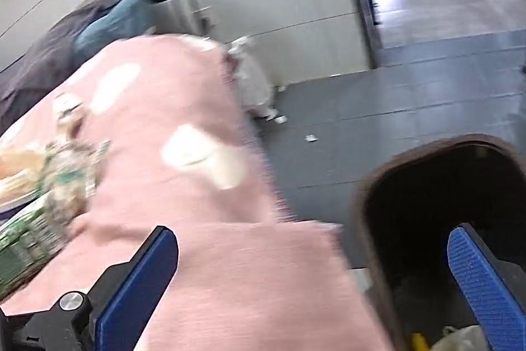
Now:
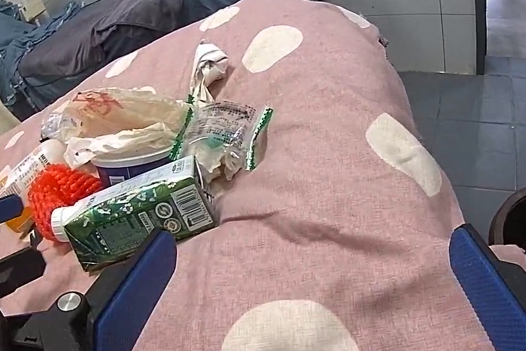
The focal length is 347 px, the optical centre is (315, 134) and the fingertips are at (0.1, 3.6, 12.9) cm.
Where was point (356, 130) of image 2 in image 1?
[158, 144]
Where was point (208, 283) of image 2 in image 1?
[55, 289]
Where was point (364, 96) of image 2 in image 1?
[171, 114]
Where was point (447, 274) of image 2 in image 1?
[200, 254]
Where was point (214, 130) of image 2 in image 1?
[63, 167]
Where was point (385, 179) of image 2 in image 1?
[172, 180]
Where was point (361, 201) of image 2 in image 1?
[148, 202]
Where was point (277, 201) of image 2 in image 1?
[96, 214]
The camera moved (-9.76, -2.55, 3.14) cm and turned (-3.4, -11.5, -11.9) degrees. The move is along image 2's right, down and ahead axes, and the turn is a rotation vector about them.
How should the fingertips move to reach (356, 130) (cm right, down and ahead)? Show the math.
In image 1: (158, 144)
Lens distortion: too large to triangulate
Estimated depth ≈ 24.3 cm
Right of the camera = (x − centre x) × depth / focal length = (356 − 315) × 24.3 / 347 = 2.9 cm
Down from the camera = (y − centre y) × depth / focal length = (130 − 134) × 24.3 / 347 = -0.3 cm
From the fingertips = (right, down, depth) − fingertips = (2.9, -0.3, 24.3) − (0.1, 3.6, 12.9) = (2.8, -3.9, 11.4) cm
Would closing now pinch that exact spot? no
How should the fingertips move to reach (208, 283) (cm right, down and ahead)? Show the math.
In image 1: (55, 289)
Lens distortion: too large to triangulate
Estimated depth ≈ 17.7 cm
Right of the camera ≈ -6.0 cm
Down from the camera ≈ 8.4 cm
From the fingertips = (right, down, depth) − fingertips = (-6.0, 8.4, 17.7) − (0.1, 3.6, 12.9) = (-6.1, 4.8, 4.8) cm
Would closing now pinch that exact spot? no
